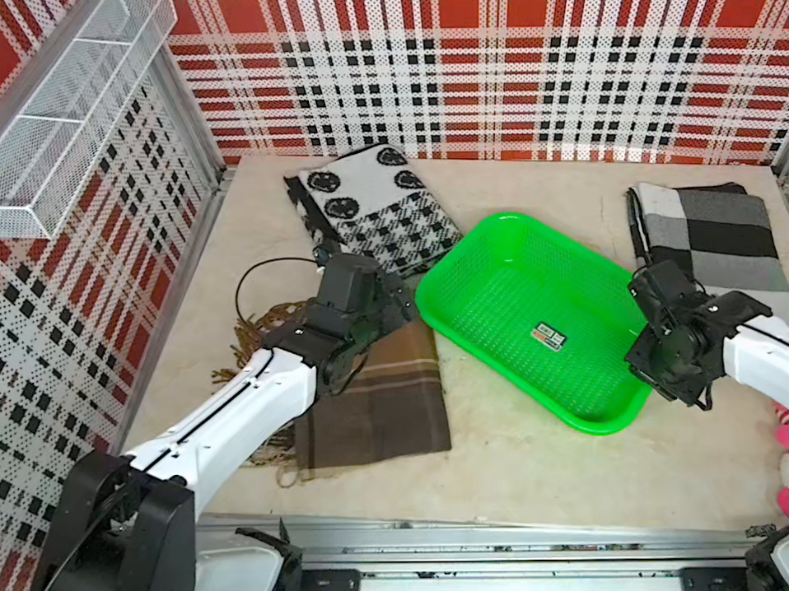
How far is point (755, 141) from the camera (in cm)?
123.9
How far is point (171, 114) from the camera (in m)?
1.110
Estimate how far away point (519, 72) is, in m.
1.131
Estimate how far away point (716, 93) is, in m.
1.159
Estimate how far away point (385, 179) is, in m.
1.156
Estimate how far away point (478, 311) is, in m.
1.024
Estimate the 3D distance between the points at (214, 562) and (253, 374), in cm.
16.5
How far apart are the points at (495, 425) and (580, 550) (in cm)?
19.8
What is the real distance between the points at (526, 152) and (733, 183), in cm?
41.7
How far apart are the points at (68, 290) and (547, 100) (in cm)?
85.5
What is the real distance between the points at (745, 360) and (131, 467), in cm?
52.8
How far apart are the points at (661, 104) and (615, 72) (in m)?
0.127
